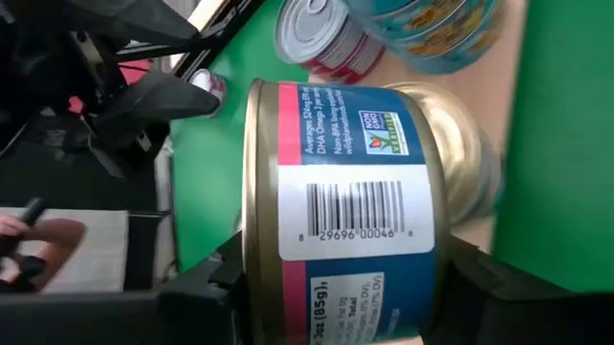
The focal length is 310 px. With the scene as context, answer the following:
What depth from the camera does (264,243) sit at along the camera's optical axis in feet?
0.213

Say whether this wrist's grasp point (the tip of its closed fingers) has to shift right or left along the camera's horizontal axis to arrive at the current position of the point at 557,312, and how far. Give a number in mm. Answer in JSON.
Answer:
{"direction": "right", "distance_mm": 26}

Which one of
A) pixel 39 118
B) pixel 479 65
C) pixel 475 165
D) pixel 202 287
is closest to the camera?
pixel 202 287

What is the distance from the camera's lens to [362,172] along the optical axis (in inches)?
2.76

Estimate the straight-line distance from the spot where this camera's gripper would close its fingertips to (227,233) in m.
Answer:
0.411

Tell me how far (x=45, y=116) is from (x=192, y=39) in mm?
103

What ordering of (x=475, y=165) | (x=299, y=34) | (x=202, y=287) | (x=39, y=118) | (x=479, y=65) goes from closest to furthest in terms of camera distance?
(x=202, y=287) < (x=475, y=165) < (x=39, y=118) < (x=479, y=65) < (x=299, y=34)

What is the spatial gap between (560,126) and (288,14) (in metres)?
0.243

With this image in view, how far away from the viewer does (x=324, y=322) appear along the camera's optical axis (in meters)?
0.071

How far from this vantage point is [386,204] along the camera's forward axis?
69 mm

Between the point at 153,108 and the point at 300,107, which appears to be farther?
the point at 153,108

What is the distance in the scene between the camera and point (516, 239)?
0.777ft

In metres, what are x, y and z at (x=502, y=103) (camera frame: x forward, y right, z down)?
(0.219, 0.138, -0.049)

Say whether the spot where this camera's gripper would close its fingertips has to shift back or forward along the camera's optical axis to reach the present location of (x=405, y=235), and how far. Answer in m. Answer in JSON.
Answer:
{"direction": "back", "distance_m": 0.040}

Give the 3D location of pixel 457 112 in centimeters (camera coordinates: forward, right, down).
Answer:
(15.9, 7.7, -3.1)

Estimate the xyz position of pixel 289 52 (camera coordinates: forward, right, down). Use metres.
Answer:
(0.284, -0.015, -0.110)

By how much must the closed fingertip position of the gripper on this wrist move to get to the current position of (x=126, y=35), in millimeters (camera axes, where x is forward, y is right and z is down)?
(50, -102, -89)

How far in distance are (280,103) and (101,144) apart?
0.183m

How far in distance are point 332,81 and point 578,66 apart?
19.1cm

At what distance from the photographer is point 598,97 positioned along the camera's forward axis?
0.725 feet

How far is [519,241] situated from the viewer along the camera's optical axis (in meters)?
0.236

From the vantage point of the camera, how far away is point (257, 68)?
50.7 centimetres

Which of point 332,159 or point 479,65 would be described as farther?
point 479,65

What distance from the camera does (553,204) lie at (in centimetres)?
22.6

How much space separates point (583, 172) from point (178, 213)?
59.6 cm

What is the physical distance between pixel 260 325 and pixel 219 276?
17mm
